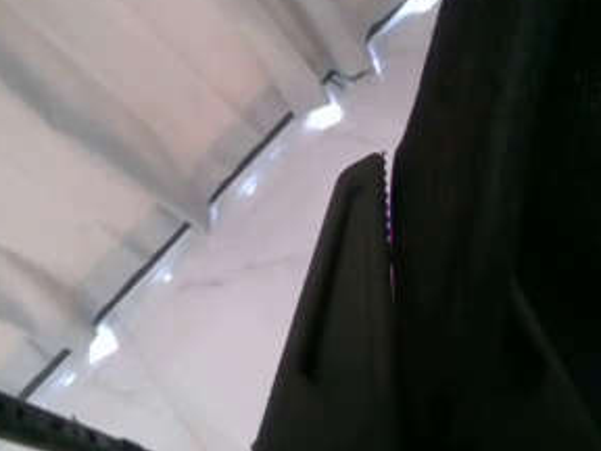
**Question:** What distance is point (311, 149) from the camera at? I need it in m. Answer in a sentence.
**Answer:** From where the picture was taken, point (311, 149) is about 1.65 m away.

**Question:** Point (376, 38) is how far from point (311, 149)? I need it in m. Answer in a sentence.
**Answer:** From point (311, 149) to point (376, 38) it is 0.34 m.

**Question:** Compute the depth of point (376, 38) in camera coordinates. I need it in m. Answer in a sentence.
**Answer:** The z-distance from the camera to point (376, 38) is 1.71 m.

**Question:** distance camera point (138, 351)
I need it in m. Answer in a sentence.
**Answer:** The distance from the camera to point (138, 351) comes out to 1.60 m.

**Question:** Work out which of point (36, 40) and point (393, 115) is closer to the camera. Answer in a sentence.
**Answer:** Measured from the camera, the closer of point (36, 40) and point (393, 115) is point (36, 40).

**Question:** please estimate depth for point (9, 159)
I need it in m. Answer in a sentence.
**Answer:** Relative to the camera, point (9, 159) sits at a depth of 1.39 m.

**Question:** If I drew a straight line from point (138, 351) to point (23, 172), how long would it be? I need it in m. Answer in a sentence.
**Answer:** The direct distance between point (138, 351) and point (23, 172) works out to 0.48 m.

